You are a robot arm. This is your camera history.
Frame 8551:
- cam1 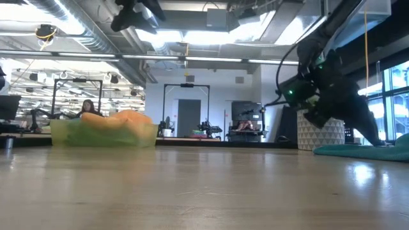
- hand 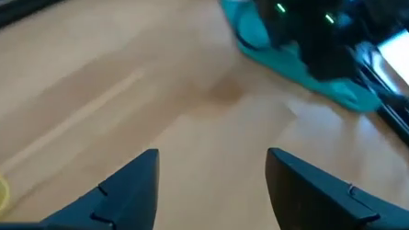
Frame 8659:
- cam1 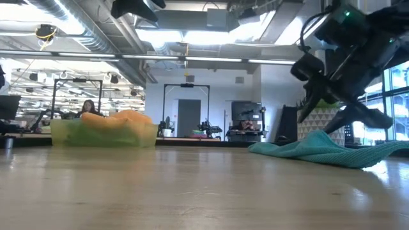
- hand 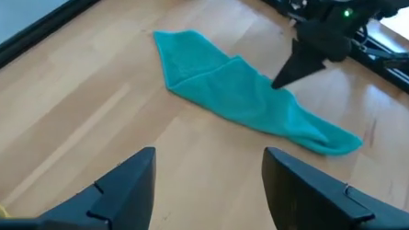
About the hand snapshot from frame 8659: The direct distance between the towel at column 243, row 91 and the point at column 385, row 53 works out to 34.1 cm.
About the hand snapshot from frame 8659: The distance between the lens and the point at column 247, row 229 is 40.3 cm.
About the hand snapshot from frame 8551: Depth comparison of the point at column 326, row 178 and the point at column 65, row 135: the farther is the point at column 65, row 135.
